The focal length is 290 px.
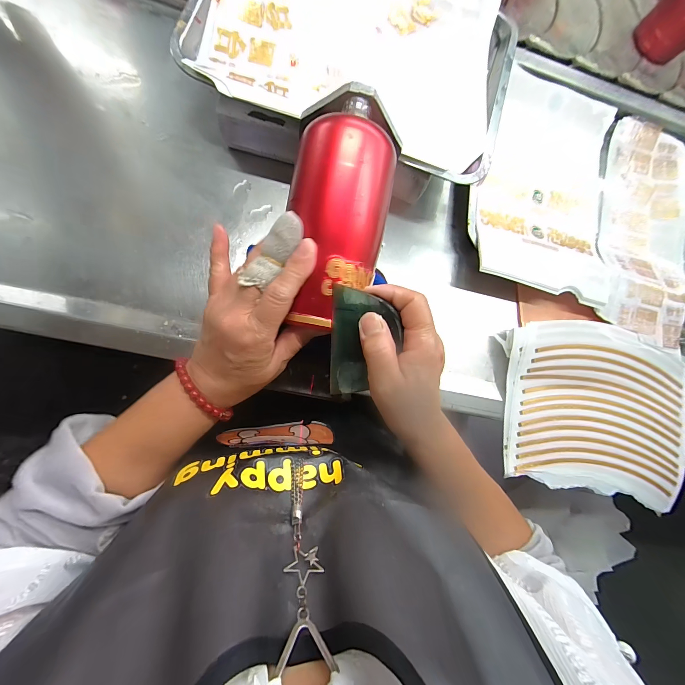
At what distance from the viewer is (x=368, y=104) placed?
242 millimetres

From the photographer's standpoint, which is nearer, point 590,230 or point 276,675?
point 276,675

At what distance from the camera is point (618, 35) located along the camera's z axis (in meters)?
0.456

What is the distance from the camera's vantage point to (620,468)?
35.7 centimetres

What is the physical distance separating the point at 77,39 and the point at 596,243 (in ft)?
2.344

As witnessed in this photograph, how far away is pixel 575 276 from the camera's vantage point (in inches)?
14.86

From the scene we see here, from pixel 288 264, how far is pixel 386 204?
10.4 centimetres

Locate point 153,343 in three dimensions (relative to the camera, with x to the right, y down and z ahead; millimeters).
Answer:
(-194, 1, 299)

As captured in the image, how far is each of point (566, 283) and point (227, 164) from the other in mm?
443

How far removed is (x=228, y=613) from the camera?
13.0cm

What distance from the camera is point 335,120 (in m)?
0.226

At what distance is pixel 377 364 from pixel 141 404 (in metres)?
0.198

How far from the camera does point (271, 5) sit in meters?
0.323

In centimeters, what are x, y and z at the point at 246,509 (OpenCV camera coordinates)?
(-5.9, 10.2, 17.8)

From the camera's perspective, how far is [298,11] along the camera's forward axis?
329mm

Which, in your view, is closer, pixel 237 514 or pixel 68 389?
pixel 237 514

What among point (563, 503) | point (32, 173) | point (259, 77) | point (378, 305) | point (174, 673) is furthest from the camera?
point (563, 503)

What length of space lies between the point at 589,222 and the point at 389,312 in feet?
1.379

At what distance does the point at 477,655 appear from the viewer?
5.31 inches

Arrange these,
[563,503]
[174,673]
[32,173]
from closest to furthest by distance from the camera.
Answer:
1. [174,673]
2. [32,173]
3. [563,503]

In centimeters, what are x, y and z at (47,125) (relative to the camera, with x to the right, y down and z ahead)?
(-40.7, -29.9, 40.2)

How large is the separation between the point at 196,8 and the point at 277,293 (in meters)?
0.334

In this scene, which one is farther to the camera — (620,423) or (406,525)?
(620,423)
